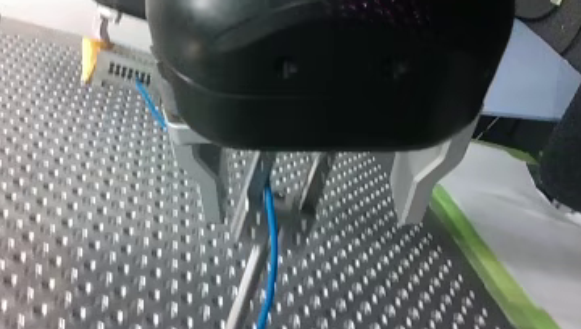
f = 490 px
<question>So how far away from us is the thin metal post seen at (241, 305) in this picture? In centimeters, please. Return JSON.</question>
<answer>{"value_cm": 21.5}</answer>
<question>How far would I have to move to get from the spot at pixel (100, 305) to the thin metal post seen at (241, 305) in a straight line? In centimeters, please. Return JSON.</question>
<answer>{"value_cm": 10.9}</answer>
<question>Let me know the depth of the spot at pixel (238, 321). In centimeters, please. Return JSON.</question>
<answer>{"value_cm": 21.9}</answer>
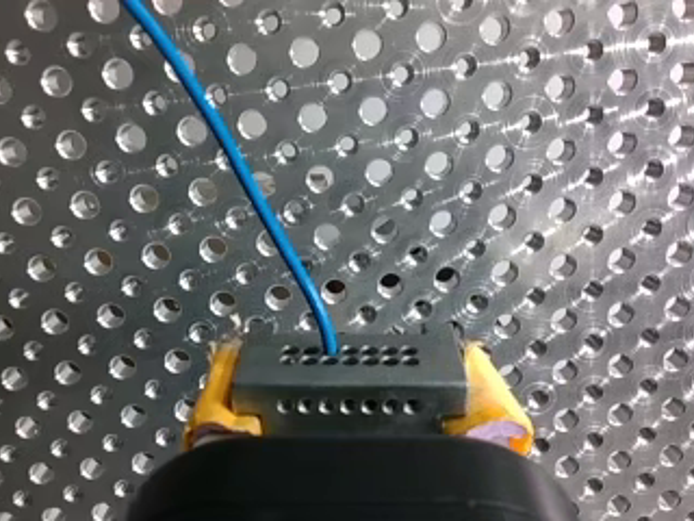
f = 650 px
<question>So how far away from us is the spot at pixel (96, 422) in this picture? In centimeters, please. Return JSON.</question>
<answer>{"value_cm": 24.3}</answer>
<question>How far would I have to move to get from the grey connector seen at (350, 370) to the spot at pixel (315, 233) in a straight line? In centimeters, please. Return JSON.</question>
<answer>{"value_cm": 11.4}</answer>
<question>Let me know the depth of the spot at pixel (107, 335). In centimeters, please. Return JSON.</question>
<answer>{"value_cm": 23.4}</answer>
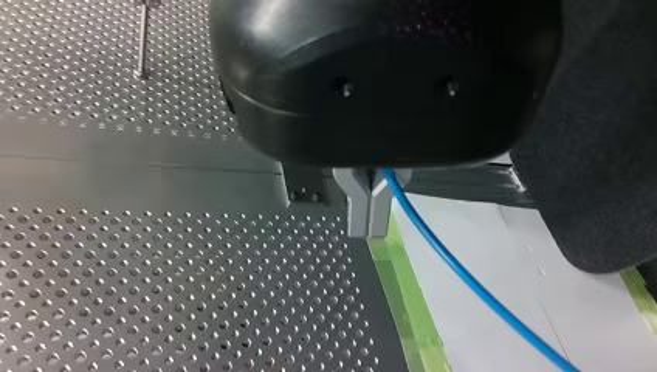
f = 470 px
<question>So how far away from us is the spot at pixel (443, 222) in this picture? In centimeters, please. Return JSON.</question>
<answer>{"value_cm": 64.6}</answer>
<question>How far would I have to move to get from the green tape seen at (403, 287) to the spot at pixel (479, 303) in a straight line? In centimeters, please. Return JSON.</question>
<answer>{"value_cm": 10.3}</answer>
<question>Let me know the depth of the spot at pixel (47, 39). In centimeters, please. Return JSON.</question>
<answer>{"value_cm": 60.2}</answer>
